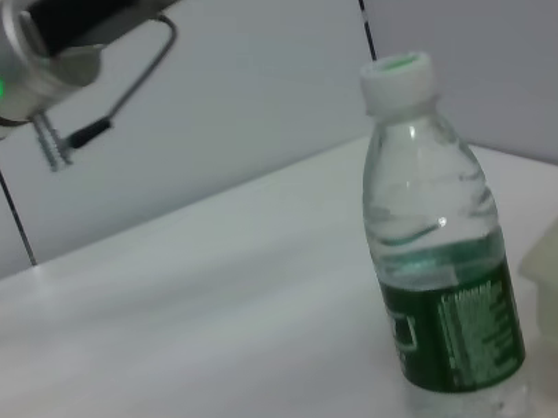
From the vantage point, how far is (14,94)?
384 mm

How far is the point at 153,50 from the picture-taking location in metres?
0.802

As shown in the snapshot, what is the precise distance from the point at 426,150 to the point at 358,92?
1.765 feet

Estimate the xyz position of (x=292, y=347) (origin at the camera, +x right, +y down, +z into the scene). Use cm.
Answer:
(0.8, 8.6, 52.5)

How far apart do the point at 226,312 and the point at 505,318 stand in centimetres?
25.5

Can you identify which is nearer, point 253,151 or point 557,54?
point 557,54

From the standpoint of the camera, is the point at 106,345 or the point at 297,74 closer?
the point at 106,345

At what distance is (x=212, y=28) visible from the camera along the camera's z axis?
816 mm

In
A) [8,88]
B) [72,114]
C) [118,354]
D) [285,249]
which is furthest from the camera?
[72,114]

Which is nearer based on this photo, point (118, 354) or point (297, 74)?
point (118, 354)

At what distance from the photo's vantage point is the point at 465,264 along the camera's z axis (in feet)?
1.204

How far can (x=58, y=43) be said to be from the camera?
0.371 metres

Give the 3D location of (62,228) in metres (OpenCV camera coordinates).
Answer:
(-0.213, 0.020, 0.813)

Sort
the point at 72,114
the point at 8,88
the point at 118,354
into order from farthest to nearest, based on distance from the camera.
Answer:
the point at 72,114 > the point at 118,354 > the point at 8,88

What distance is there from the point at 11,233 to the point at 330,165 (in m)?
0.321

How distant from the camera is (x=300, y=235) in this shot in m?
0.690

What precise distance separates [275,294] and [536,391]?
21.9 cm

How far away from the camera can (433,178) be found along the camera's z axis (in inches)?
14.22

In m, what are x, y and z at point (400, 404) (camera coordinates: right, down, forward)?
(0.063, 0.102, 0.443)

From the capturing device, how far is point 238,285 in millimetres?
632

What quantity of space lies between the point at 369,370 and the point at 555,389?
102mm

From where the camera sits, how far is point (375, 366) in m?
0.481

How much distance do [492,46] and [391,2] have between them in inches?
5.86
